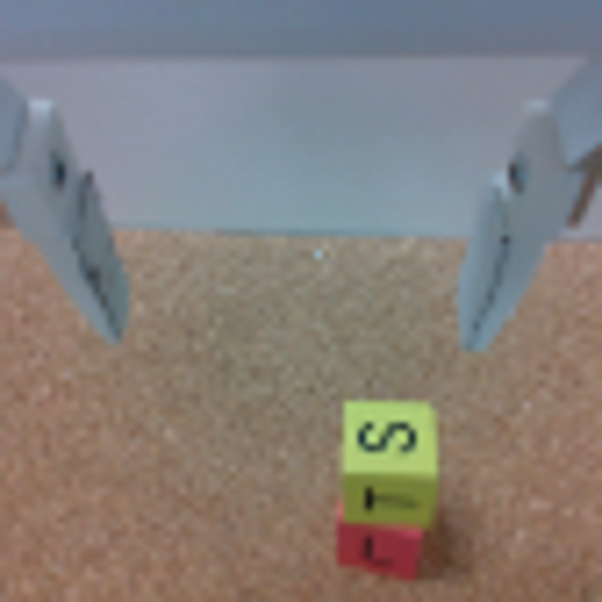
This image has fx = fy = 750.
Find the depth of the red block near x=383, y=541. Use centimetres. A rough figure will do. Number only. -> 30
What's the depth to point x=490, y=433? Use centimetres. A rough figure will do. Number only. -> 37
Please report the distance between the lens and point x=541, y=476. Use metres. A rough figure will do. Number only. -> 0.35
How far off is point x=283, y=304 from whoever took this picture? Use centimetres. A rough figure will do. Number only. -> 43
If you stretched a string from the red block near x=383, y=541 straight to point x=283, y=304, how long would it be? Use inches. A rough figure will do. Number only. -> 7
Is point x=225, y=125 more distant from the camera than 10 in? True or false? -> True
